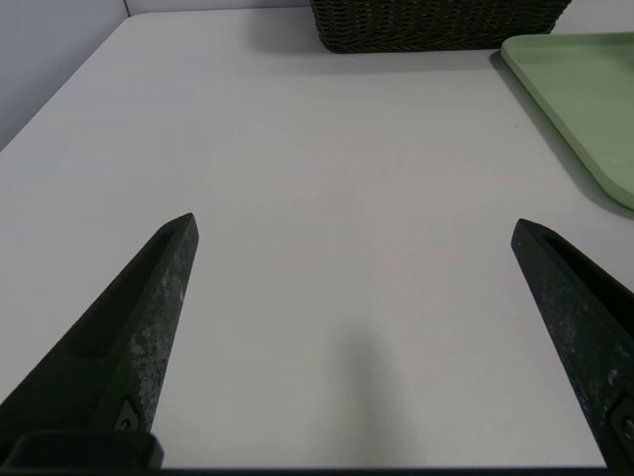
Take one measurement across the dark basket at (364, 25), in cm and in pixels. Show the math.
True size: about 23.3 cm
Opposite edges: (317, 26), (553, 26)
Size in the image = 553 - 317 = 236 px
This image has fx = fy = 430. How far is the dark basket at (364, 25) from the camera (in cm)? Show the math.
Distance = focal length * true size / size in the image = 430 * 23.3 / 236 = 42.5 cm
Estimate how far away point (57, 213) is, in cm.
26.9
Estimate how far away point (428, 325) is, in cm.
20.1
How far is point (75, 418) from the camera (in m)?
0.062
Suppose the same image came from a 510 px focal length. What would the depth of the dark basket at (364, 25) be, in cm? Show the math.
Distance = focal length * true size / size in the image = 510 * 23.3 / 236 = 50.4 cm
